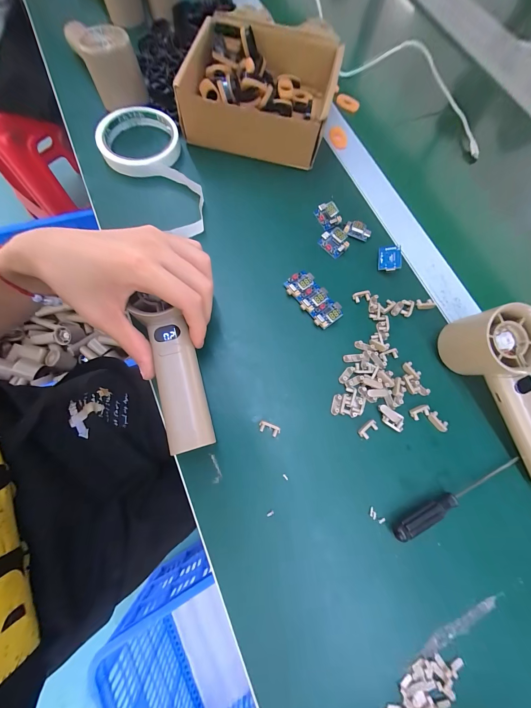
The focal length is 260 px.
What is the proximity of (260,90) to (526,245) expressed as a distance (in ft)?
5.900

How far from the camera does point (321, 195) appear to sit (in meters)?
0.308

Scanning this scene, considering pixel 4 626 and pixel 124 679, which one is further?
pixel 124 679

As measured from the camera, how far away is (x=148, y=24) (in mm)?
356

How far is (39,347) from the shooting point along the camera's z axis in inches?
30.87

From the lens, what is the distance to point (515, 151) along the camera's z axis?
3.481 ft

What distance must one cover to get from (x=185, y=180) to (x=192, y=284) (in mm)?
179

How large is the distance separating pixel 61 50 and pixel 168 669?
1.249 m

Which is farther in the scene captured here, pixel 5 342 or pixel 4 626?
pixel 5 342

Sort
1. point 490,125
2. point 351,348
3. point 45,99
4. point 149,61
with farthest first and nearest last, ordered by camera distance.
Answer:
point 490,125 → point 45,99 → point 149,61 → point 351,348

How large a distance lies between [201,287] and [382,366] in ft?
0.602

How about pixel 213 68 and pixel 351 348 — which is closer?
pixel 351 348

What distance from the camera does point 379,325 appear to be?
0.262m

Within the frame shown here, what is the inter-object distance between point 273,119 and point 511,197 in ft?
5.370

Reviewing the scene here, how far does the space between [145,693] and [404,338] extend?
90.8 cm

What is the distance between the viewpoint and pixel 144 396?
0.351 meters

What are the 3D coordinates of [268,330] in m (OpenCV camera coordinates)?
(0.003, -0.024, 0.262)

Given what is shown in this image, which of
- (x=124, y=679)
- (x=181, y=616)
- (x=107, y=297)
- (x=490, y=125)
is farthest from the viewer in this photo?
(x=490, y=125)

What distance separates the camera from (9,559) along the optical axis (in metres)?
0.222

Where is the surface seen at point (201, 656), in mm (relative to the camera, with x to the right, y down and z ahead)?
(-169, 801, 682)

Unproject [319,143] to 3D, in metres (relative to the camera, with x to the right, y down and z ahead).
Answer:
(0.063, -0.246, 0.301)

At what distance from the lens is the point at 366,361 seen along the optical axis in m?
0.253

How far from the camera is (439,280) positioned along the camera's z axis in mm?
286
